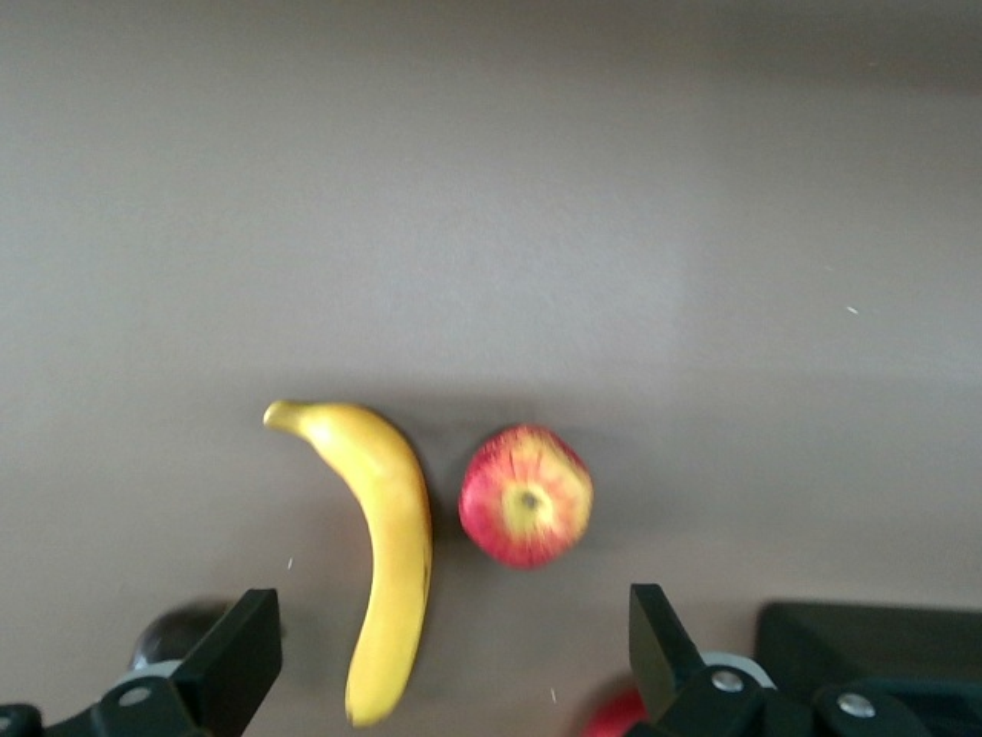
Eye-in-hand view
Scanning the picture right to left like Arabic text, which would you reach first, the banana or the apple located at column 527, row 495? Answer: the apple
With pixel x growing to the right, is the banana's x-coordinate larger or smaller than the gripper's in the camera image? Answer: smaller
